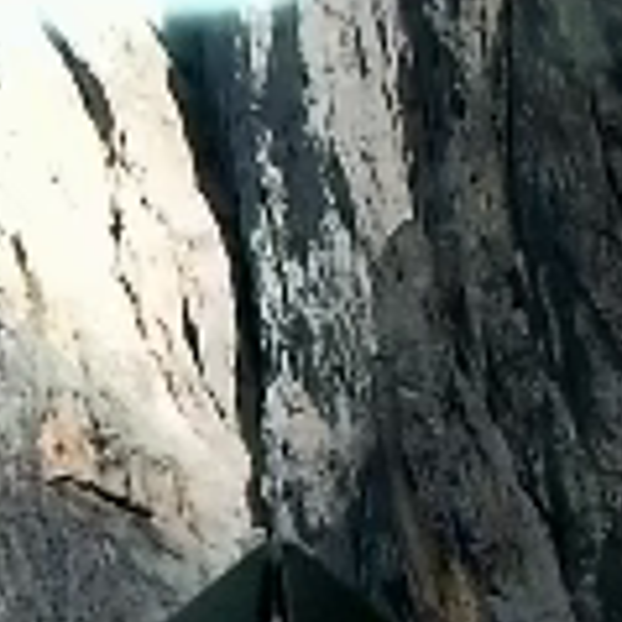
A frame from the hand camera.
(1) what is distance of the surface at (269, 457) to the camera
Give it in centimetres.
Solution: 46
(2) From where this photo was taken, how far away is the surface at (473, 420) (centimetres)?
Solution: 50
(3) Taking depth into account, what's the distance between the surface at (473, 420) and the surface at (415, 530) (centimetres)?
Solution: 5
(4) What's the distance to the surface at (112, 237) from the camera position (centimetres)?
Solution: 44
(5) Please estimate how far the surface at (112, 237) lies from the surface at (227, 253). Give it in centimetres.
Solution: 4
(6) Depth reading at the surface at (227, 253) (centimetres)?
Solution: 46
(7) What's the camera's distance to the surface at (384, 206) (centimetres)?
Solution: 49
